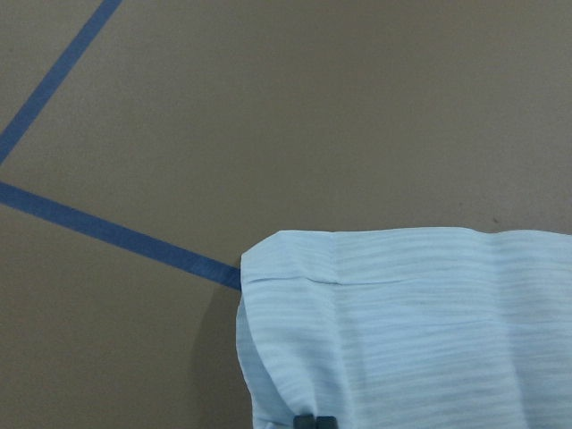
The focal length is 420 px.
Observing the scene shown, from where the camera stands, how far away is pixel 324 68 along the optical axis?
10.12 inches

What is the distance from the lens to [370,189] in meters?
0.227

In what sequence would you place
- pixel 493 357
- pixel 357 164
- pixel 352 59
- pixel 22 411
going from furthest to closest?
pixel 352 59, pixel 357 164, pixel 493 357, pixel 22 411

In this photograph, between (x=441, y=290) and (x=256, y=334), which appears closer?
(x=256, y=334)

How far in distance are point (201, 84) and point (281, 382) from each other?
6.62 inches

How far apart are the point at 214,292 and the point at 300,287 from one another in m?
0.041

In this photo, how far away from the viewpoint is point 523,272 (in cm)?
21.6

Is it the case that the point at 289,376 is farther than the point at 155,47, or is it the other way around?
the point at 155,47

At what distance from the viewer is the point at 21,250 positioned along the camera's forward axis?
192 mm

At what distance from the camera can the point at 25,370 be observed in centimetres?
17.3

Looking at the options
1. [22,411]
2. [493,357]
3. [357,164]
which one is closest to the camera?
[22,411]

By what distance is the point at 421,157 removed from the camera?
239 millimetres

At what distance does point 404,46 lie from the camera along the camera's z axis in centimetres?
27.3

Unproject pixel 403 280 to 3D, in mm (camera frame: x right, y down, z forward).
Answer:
(58, 32, 207)

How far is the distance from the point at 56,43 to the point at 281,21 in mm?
136

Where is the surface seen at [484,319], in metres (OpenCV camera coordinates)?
(0.097, 0.050, 0.203)

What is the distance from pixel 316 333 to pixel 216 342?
1.77 inches

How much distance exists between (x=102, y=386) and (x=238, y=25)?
0.711ft

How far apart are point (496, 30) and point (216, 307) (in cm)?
26.7

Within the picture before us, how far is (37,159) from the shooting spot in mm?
211

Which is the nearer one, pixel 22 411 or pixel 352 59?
pixel 22 411

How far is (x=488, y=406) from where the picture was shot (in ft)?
0.613

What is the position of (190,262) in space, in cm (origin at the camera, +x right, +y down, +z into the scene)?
(-4.6, 2.2, 19.9)
